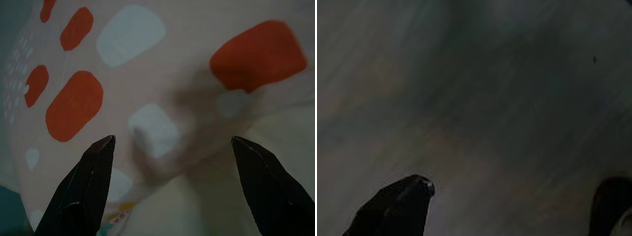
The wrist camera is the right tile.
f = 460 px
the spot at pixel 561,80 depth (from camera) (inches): 23.9
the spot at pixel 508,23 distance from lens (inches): 24.6
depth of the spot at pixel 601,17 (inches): 24.0
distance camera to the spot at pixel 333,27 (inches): 26.1
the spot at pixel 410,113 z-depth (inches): 25.1
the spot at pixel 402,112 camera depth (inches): 25.2
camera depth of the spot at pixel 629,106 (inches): 23.3
